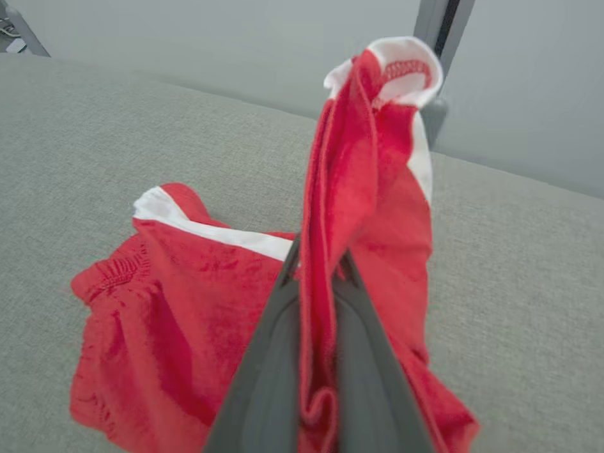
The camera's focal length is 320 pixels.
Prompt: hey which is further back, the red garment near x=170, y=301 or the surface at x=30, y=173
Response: the surface at x=30, y=173

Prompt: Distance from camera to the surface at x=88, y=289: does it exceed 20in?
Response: nope

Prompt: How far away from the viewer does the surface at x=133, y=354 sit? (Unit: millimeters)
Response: approximately 143mm

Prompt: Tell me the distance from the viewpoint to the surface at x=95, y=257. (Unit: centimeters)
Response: approximately 22.2cm

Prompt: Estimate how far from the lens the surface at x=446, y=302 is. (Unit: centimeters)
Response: approximately 19.4cm

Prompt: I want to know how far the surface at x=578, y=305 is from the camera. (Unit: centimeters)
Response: approximately 19.1cm

